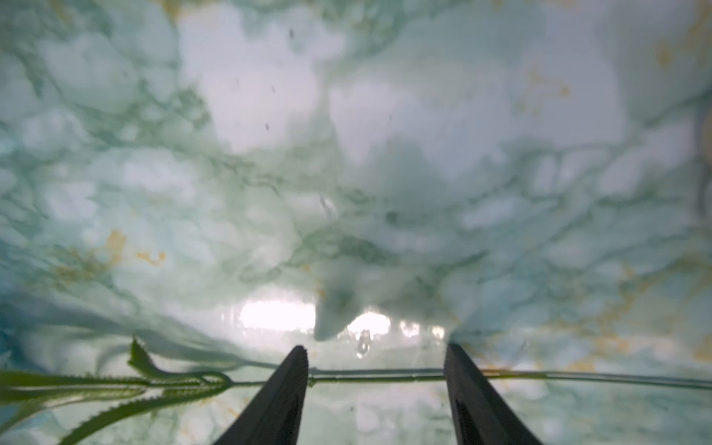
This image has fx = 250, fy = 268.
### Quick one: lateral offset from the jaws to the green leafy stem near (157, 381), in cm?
left: 10.2 centimetres

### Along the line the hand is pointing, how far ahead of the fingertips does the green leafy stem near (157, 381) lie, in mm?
around 10 millimetres

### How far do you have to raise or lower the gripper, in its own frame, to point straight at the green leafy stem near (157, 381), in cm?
down: 2.9 centimetres

